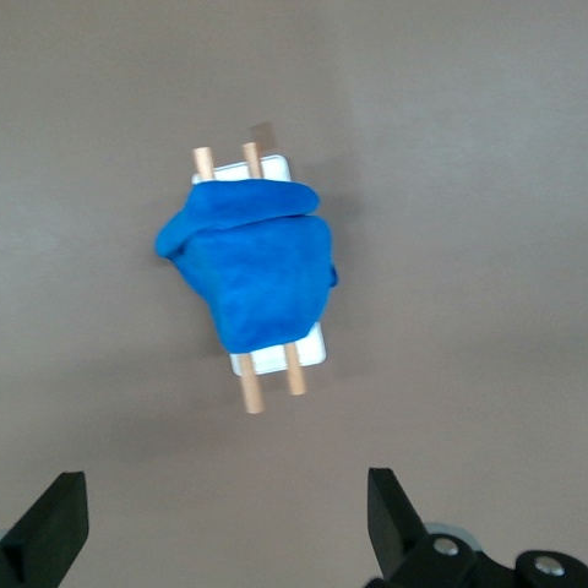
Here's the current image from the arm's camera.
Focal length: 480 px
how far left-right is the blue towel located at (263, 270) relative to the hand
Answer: 13 mm right
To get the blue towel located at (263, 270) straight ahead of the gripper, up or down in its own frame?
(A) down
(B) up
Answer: (B) up
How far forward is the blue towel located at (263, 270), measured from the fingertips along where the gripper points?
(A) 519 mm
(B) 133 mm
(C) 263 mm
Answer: (C) 263 mm
